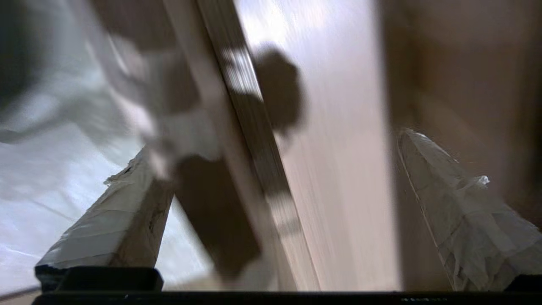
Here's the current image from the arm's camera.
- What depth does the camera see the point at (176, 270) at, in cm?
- 73.2 centimetres
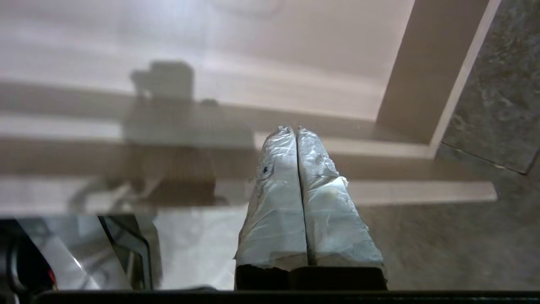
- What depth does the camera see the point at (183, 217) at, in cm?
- 71.7 centimetres
